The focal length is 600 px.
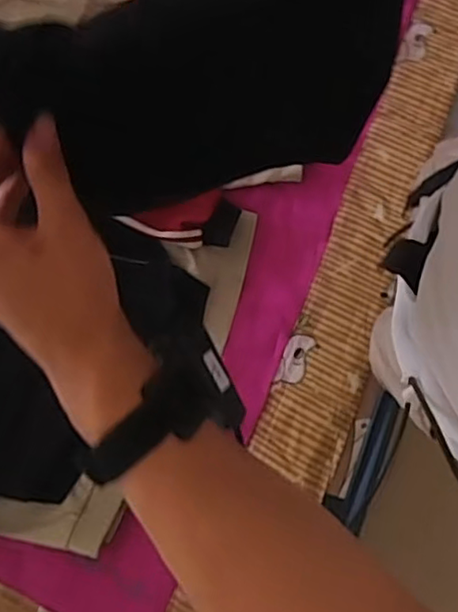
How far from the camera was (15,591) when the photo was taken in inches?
41.53

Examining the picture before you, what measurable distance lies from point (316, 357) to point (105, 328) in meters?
0.725

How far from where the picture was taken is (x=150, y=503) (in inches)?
13.00

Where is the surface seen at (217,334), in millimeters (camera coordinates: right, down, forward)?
(-14, 39, 1071)

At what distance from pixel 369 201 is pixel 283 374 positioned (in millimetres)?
329

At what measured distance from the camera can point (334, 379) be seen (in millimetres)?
1027

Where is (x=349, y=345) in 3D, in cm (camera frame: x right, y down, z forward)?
(20.4, 5.9, 102.6)

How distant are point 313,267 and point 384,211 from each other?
0.539 feet

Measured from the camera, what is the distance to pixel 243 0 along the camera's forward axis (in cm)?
110.9

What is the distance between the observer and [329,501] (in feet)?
3.377

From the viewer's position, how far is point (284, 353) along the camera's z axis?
1.031m

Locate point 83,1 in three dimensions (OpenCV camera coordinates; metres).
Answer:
(-0.274, -0.564, 1.057)

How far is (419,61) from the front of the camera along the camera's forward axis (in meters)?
1.034

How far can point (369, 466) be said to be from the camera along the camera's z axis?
41.31 inches

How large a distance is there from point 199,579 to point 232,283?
737 millimetres

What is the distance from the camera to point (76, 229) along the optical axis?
0.339m

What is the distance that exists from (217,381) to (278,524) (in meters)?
0.090

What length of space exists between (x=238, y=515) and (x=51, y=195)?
0.625 feet
